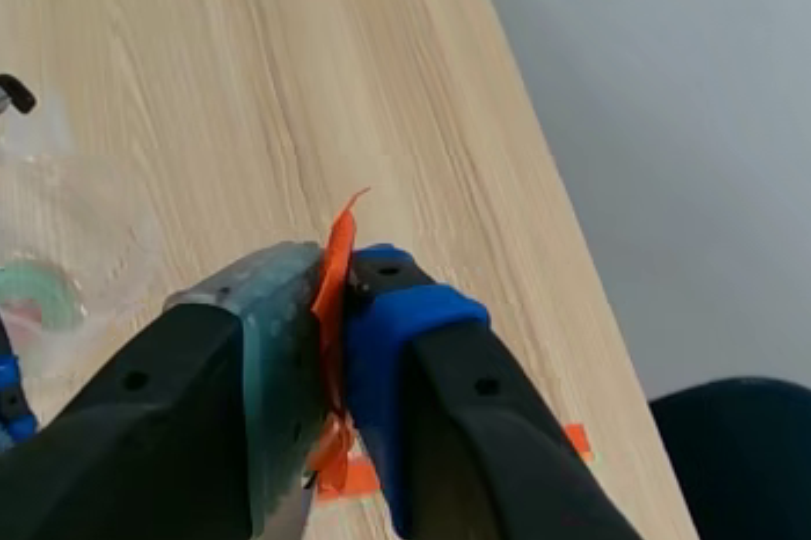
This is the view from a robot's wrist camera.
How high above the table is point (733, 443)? approximately 18 mm
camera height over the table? approximately 442 mm
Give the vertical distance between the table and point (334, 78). approximately 0 mm
